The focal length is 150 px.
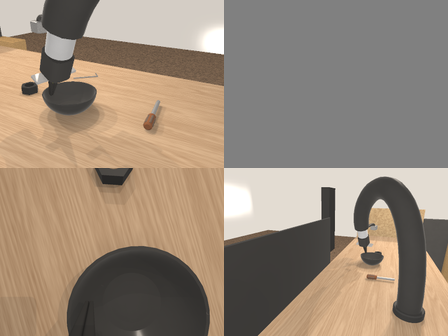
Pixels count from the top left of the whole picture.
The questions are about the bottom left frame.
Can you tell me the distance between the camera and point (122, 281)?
16.7 cm

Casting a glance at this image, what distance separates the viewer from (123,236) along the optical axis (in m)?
0.171

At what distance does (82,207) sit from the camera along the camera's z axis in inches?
6.73

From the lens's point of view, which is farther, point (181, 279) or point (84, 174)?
point (84, 174)

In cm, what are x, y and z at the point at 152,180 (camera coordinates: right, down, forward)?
(4.6, -8.2, 17.2)

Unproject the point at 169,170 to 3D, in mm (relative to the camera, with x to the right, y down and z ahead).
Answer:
(66, -94, 172)

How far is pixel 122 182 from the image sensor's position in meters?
0.165

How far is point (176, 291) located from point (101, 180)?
143 mm

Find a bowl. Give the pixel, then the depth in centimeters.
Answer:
[141,295], 16.7 centimeters

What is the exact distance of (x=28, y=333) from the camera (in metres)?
0.170

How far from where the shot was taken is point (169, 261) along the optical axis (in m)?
0.136

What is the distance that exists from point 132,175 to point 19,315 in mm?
206

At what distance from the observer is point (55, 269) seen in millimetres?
170

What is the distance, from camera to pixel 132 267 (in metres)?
0.161

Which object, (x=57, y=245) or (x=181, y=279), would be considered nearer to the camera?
(x=181, y=279)

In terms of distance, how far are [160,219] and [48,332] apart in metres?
0.183

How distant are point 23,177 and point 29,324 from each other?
6.59 inches
